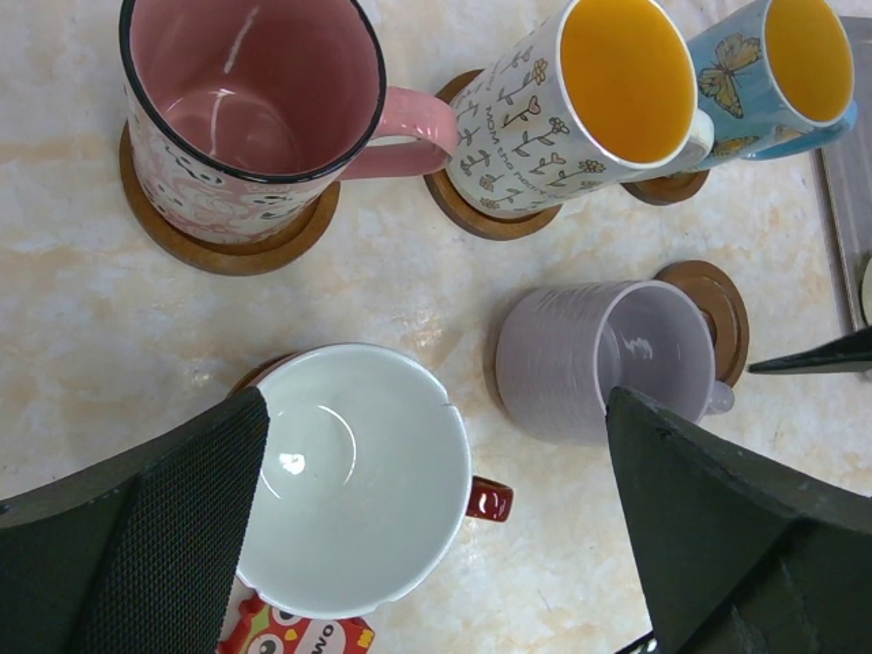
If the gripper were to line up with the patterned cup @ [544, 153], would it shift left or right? Confirmed: right.
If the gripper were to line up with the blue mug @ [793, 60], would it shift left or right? Confirmed: right.
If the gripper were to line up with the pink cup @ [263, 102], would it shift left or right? Confirmed: left.
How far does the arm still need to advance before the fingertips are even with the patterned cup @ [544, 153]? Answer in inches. 6.5in forward.
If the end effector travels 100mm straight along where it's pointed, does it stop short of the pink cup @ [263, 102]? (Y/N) Y.
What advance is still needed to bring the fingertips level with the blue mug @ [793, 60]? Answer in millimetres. 279mm in the pointing direction.
